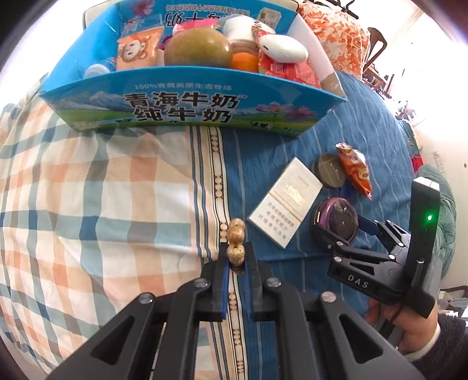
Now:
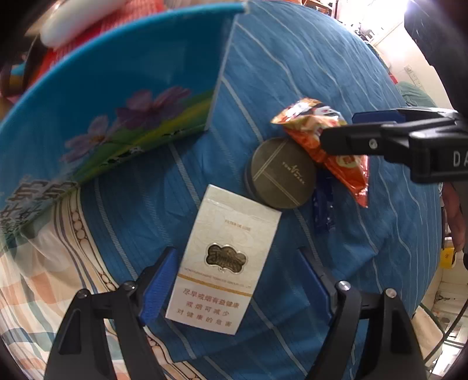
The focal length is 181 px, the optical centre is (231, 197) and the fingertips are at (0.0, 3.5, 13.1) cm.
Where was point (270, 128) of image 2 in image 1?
[327, 151]
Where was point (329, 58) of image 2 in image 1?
[366, 126]
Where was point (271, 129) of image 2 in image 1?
[327, 151]
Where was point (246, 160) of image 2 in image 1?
[313, 160]
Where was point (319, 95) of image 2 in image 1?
[354, 145]
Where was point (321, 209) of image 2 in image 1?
[343, 196]
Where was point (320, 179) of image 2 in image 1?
[346, 183]
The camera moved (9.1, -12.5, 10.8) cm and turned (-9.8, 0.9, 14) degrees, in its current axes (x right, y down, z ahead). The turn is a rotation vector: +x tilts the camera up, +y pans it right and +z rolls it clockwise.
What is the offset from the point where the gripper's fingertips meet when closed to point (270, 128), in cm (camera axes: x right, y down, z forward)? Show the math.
Same point in image 1: (327, 151)
Lens distortion: too large to triangulate
Depth ~ 14.3 cm
Right of the camera ~ 3.4 cm
Down from the camera ~ -5.9 cm
Offset = (right, down, depth) - fingertips = (3.4, -5.9, 14.3) - (0.0, 3.5, 13.1) = (3.4, -9.4, 1.2) cm
Would the fingertips close on that exact spot? no
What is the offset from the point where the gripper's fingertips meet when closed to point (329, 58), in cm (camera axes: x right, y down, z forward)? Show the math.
Same point in image 1: (366, 126)
Lens distortion: too large to triangulate
Depth ~ 16.5 cm
Right of the camera ~ 13.7 cm
Down from the camera ~ -19.3 cm
Offset = (right, down, depth) - fingertips = (13.7, -19.3, 16.5) - (0.0, 3.5, 13.1) = (13.7, -22.8, 3.4) cm
Would the fingertips close on that exact spot? no
